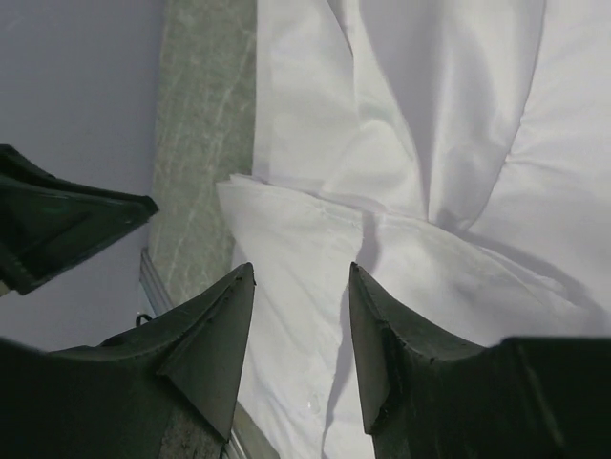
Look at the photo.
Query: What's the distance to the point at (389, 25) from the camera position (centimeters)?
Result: Approx. 19.1 cm.
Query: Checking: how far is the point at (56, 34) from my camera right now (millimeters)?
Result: Approx. 480 mm.
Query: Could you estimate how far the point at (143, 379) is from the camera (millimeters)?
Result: Approx. 55 mm.
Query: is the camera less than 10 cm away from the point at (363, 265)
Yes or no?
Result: No.
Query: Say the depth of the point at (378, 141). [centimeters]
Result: Approx. 20.0 cm.
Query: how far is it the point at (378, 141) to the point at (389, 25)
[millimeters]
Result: Approx. 58 mm.
